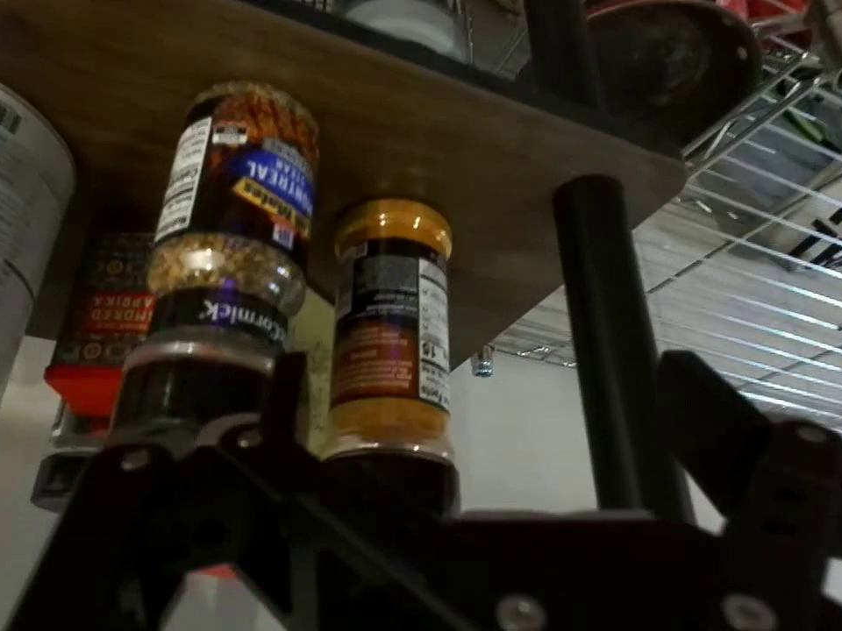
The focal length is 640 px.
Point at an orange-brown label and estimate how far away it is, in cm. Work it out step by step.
Location: (388, 332)
Edges: (337, 322), (447, 325)
Apparent size = sqrt((447 - 337)^2 + (325 - 322)^2) = 110 px
True size: about 4.8 cm
Depth = focal length * true size / apparent size = 640 * 4.8 / 110 = 27.9 cm
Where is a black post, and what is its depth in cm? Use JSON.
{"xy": [604, 324], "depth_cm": 24.1}
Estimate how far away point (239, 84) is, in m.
0.235
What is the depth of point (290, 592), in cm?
10.2
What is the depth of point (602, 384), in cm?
23.2
